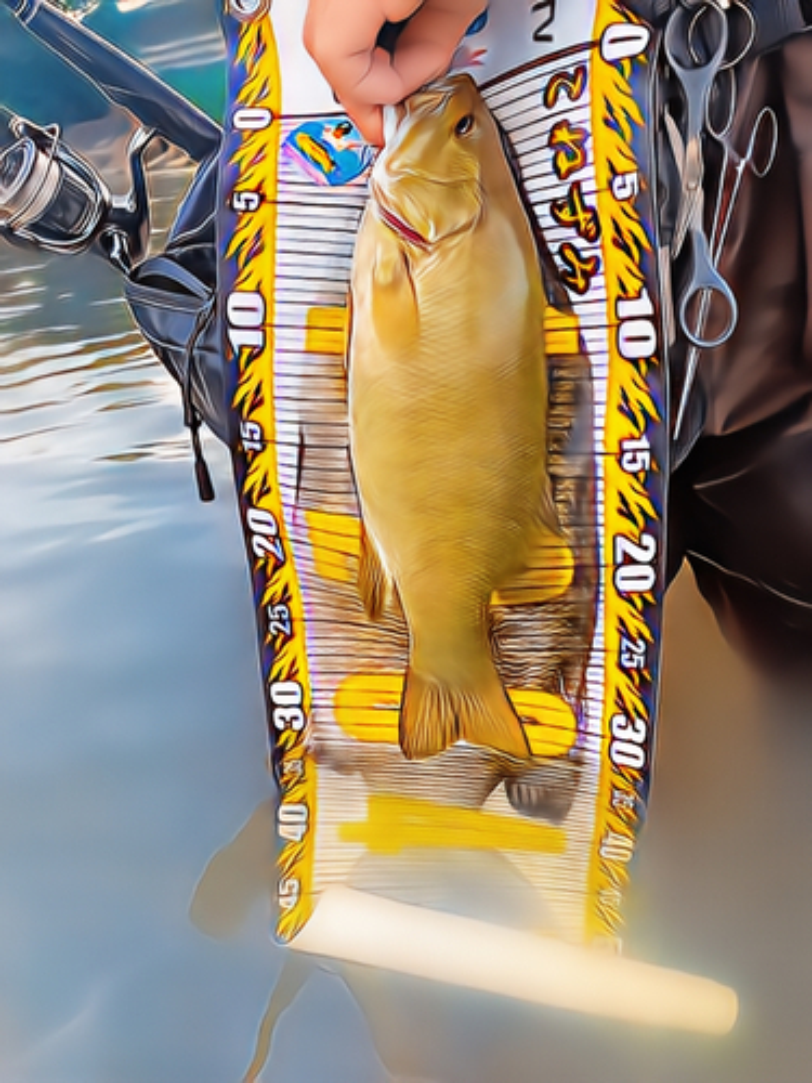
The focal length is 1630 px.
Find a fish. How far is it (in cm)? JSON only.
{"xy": [451, 412], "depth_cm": 76.3}
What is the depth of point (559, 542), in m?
0.778
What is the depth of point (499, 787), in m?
0.818
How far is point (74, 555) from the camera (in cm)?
111.9
